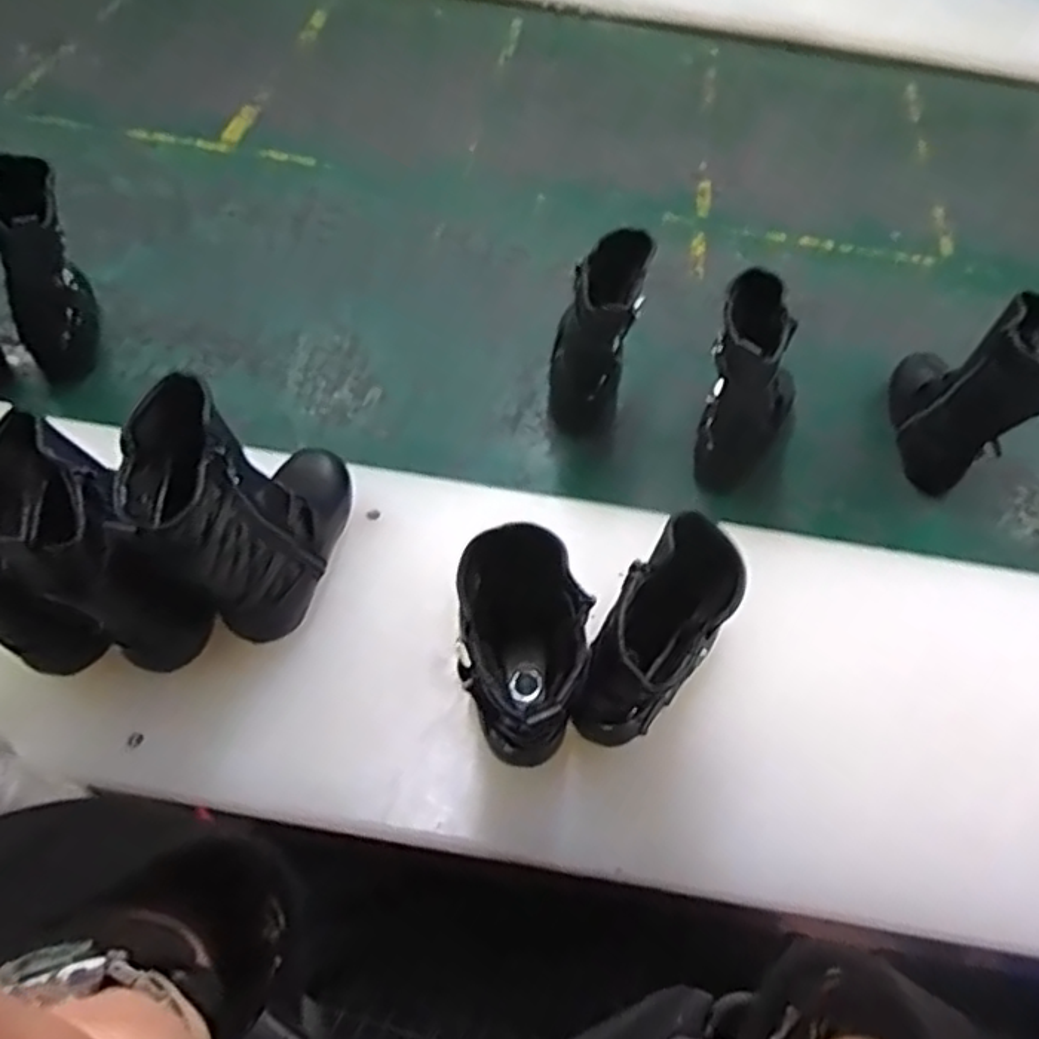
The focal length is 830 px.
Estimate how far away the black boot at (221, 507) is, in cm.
46.9
